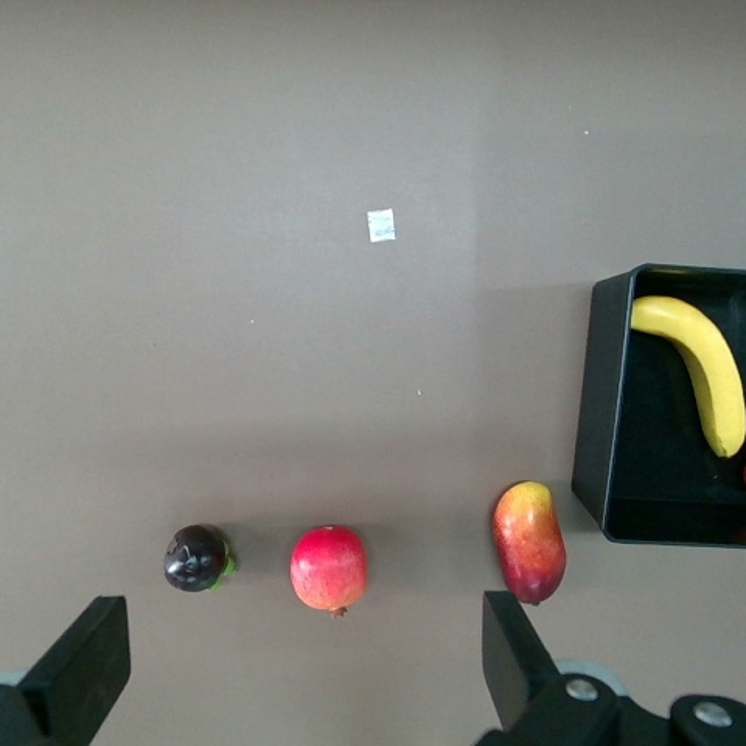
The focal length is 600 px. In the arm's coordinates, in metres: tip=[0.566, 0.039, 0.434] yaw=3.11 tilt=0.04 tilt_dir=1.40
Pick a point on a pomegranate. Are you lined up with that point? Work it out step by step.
Pomegranate: at (330, 555)
Where the gripper would land: (339, 384)
Gap right in the picture ≈ -0.011 m
Gap up in the picture ≈ -0.153 m
Picture right, in the arm's axes = (cos(yaw), sin(yaw)) = (cos(3.11), sin(3.11)) = (-1.000, 0.032)
Picture up, in the arm's axes = (-sin(yaw), cos(yaw)) = (-0.032, -1.000)
Move = gap right * picture right + gap up * picture up = -0.011 * (-1.000, 0.032) + (-0.153) * (-0.032, -1.000) = (0.016, 0.153) m
Goal = tip + move = (0.566, 0.039) + (0.016, 0.153) = (0.582, 0.192) m
Distance to move = sqrt(0.016^2 + 0.153^2) = 0.154 m
Lined up (within 0.02 m)? 0.154 >= 0.02, so no
